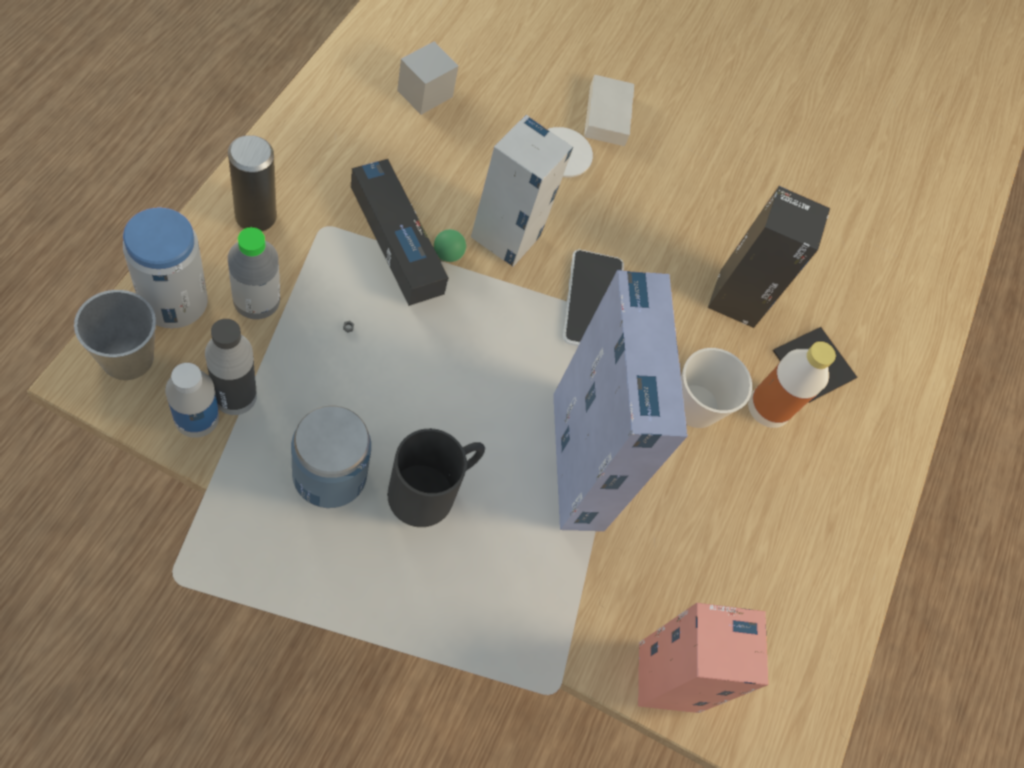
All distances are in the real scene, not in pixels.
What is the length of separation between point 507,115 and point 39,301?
1.129 metres

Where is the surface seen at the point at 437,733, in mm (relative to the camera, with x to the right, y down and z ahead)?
(-134, 629, 1793)

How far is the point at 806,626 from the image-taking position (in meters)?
1.183

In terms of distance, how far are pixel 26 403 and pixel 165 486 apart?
0.317m

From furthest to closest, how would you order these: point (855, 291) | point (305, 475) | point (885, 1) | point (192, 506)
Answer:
1. point (192, 506)
2. point (885, 1)
3. point (855, 291)
4. point (305, 475)

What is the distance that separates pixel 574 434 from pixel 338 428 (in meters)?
0.266

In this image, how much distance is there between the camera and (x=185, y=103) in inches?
90.12

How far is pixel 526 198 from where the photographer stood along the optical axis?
1204 mm

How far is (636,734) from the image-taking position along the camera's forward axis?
1856 mm

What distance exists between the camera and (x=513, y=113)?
1.445 meters

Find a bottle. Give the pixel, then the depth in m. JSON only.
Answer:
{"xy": [791, 385], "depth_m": 1.201}

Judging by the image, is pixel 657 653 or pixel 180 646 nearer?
pixel 657 653

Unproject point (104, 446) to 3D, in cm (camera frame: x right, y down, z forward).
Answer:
(-78.1, 12.0, 190.8)

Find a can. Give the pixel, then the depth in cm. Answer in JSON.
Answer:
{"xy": [253, 182], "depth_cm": 118.3}

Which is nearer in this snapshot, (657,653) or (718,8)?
(657,653)

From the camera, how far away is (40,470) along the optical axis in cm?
186.6

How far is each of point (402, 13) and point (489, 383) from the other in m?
0.620

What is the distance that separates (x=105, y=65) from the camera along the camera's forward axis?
7.527 feet

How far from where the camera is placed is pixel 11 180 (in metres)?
2.120
